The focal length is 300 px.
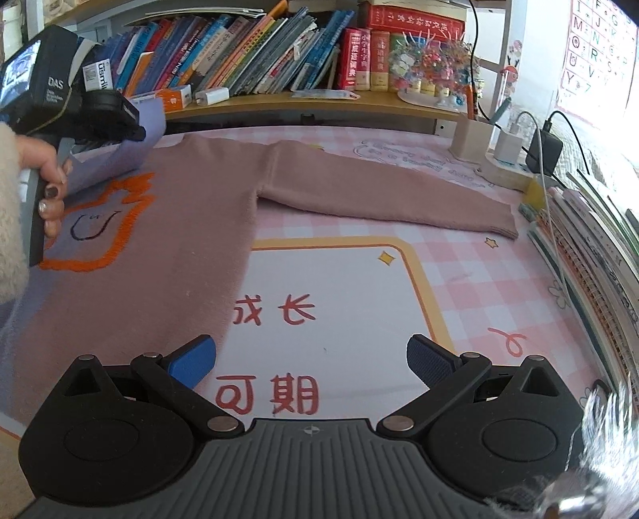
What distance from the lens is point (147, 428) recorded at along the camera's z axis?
0.049 m

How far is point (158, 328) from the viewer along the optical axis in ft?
0.599

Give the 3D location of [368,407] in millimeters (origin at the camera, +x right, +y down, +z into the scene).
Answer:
(34, 82, 158)

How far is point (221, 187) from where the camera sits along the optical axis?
0.311 m

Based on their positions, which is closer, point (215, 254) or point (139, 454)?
point (139, 454)

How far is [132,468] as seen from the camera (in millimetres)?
38

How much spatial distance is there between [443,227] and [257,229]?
185mm

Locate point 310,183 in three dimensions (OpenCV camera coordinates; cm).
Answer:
(0.0, -9.3, 32.1)

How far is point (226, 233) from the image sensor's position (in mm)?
250

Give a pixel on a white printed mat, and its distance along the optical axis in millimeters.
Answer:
[340, 296], 219 millimeters

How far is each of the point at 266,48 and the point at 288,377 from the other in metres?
0.559

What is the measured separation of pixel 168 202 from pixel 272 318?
0.616 ft

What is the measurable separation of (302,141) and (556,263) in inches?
15.01

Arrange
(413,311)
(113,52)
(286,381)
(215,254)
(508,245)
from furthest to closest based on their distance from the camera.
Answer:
(113,52)
(508,245)
(215,254)
(413,311)
(286,381)

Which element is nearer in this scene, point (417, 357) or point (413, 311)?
point (417, 357)

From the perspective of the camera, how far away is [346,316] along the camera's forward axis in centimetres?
20.5

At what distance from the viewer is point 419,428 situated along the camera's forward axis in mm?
54

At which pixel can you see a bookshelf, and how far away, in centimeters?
[256, 60], 46.6 centimeters

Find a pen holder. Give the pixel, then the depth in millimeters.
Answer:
(471, 136), 380 millimeters

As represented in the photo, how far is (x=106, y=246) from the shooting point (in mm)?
243
